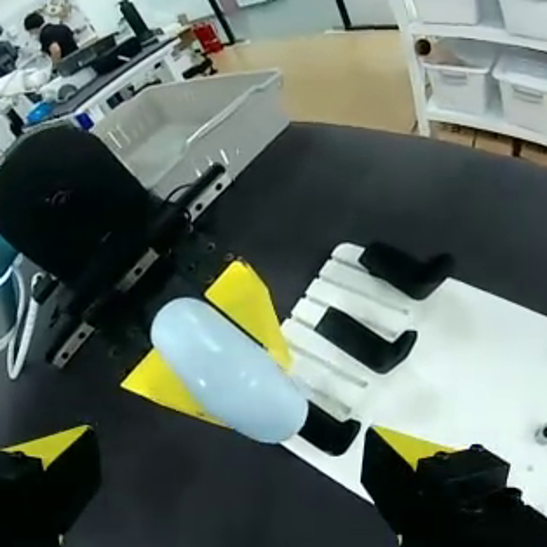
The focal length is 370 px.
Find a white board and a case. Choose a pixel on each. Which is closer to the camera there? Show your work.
White board: at (490, 387), depth ≈ 18.2 cm
Case: at (227, 366), depth ≈ 9.9 cm
Compare the depths: 9.9 < 18.2
Answer: case
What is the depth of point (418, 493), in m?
0.07
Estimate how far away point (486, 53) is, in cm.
102.9
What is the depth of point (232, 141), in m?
0.39
